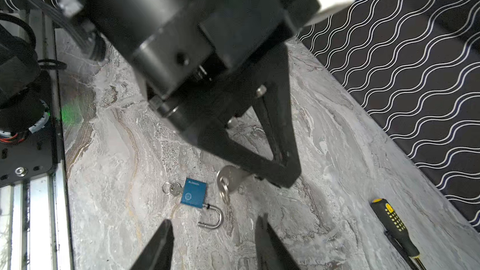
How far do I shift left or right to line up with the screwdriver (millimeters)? right 331 mm
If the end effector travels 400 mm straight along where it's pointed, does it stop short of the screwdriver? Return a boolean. false
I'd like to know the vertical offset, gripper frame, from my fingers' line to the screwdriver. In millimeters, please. down 237 mm
